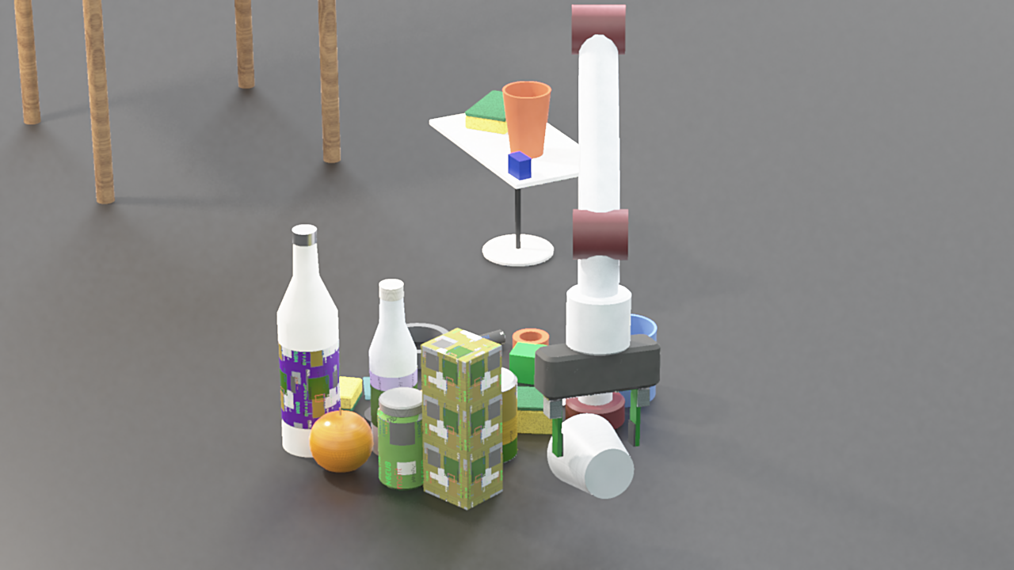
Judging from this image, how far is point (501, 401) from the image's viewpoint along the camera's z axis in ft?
11.55

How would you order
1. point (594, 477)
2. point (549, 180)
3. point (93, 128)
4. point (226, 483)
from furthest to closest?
point (93, 128)
point (549, 180)
point (226, 483)
point (594, 477)

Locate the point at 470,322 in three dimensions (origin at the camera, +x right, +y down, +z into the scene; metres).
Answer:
(-0.051, 0.053, 4.026)

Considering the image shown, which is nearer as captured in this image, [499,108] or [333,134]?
[499,108]

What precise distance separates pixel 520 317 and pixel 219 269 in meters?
0.47

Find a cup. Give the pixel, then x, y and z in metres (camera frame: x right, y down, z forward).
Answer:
[527, 116], at (0.029, -0.240, 4.077)

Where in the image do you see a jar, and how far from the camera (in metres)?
(401, 438), 3.540 metres

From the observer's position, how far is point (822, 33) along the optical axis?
5128 mm

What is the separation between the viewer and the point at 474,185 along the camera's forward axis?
4486 mm

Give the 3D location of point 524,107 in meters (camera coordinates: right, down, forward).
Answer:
(0.025, -0.253, 4.070)

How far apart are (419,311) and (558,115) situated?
802mm

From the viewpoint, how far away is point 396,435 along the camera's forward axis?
3538mm

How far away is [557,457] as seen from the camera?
11.180 ft

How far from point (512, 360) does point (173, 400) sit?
457mm

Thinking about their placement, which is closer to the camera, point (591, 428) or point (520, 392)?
point (591, 428)

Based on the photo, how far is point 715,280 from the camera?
163.45 inches

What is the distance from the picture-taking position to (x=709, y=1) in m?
5.30

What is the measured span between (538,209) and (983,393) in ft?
2.84

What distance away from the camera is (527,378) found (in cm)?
384.5
